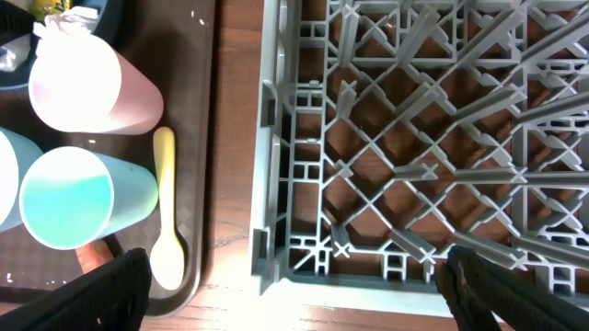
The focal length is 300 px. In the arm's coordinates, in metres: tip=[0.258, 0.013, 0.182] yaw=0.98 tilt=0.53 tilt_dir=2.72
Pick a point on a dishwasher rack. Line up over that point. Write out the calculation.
Dishwasher rack: pixel (415, 138)
Where the gripper would land: (313, 220)
Offset right in the image ≈ 0.095 m
Offset up in the image ≈ 0.077 m
Image right, in the arm's axes = (cos(yaw), sin(yaw)) = (cos(0.98), sin(0.98)) = (0.557, 0.830)
Image up, in the arm's axes = (-sin(yaw), cos(yaw)) = (-0.830, 0.557)
Move = offset right · image right + offset up · image up = 0.095 · (0.557, 0.830) + 0.077 · (-0.830, 0.557) = (-0.011, 0.122) m
Target = tip + move = (0.258, 0.013) + (-0.011, 0.122) = (0.247, 0.135) m
Length of the move = √((-0.011)² + 0.122²) = 0.122 m
Lined up before the move (within 0.02 m)? 0.122 ≥ 0.02, so no
